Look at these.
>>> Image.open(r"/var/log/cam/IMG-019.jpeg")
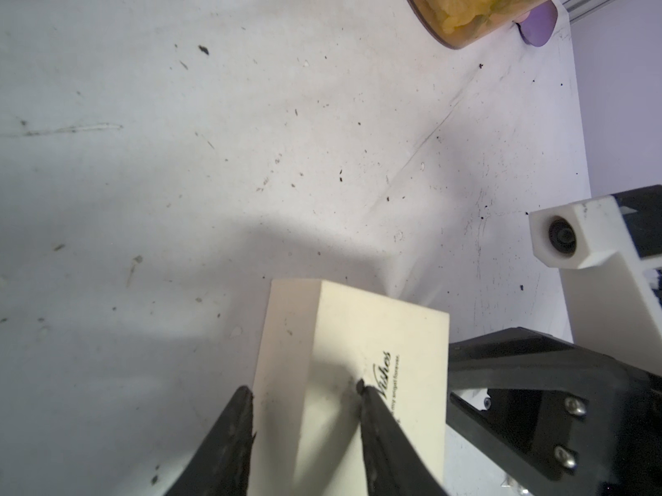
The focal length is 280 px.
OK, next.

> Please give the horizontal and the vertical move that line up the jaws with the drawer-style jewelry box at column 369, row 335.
Right 0.022m, then up 0.015m
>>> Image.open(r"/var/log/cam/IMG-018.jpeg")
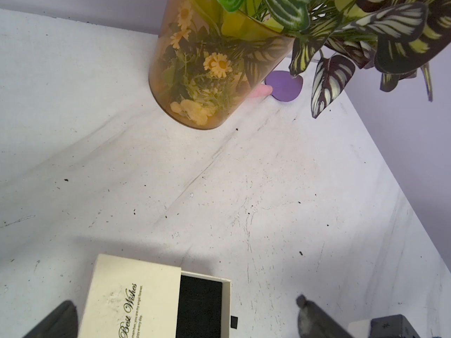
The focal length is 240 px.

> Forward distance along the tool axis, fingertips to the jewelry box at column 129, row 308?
0.071m
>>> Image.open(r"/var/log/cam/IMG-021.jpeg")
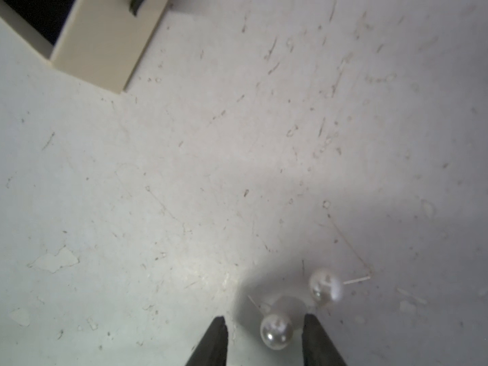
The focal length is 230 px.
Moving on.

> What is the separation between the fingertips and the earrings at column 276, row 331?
0.007m
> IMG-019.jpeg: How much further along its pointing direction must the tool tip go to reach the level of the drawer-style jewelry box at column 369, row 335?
0.014m
